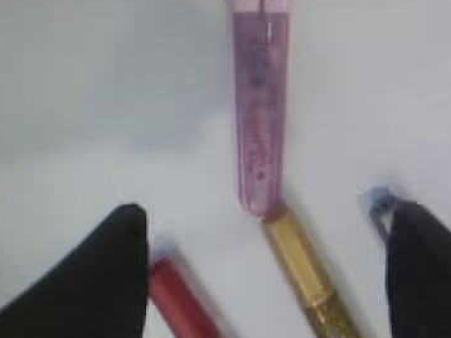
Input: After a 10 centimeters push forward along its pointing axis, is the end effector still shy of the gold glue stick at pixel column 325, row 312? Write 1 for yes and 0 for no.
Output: 0
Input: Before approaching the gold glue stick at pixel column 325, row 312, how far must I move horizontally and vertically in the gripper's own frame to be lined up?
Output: 20 millimeters to the right, then 74 millimeters down
